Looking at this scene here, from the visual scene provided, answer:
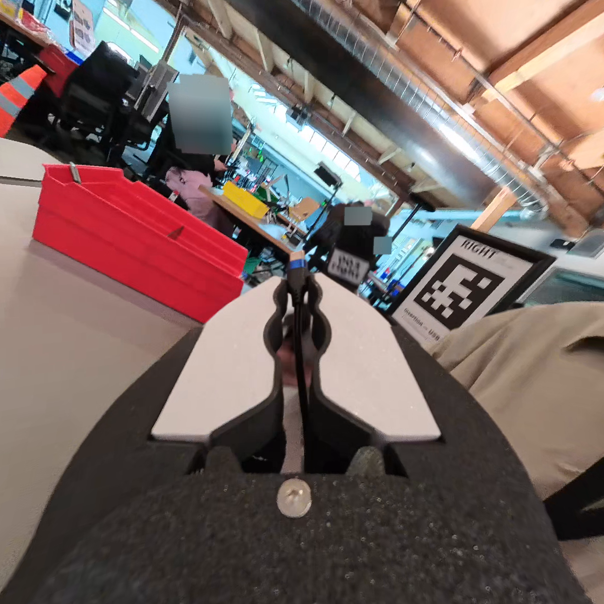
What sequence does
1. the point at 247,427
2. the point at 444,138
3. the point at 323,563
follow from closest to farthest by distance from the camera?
1. the point at 323,563
2. the point at 247,427
3. the point at 444,138

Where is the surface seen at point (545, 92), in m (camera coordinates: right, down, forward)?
(2.595, -2.233, 3.051)

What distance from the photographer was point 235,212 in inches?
67.66

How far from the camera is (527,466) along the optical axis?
0.889 feet

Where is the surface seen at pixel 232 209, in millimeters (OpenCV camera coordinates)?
(-425, -564, 1717)

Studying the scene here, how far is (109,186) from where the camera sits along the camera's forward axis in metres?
0.508

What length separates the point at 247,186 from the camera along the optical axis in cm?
493.5

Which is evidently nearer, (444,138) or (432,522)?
(432,522)

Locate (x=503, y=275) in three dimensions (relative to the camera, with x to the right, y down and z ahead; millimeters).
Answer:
(414, -54, 589)

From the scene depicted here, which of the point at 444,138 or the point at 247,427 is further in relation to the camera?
the point at 444,138

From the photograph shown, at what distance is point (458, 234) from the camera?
713 millimetres

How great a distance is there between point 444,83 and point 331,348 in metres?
4.740

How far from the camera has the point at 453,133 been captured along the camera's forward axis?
11.090ft

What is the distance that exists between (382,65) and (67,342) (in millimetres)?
4106

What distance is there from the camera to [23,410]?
0.687ft

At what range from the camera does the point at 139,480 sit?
54 mm

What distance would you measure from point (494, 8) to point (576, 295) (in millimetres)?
3438

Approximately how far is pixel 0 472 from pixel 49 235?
1.040 feet

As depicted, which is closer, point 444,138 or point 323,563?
point 323,563

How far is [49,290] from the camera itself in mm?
322

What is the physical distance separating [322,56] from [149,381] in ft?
15.321

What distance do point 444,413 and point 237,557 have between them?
0.052m

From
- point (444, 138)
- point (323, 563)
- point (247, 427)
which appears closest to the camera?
point (323, 563)
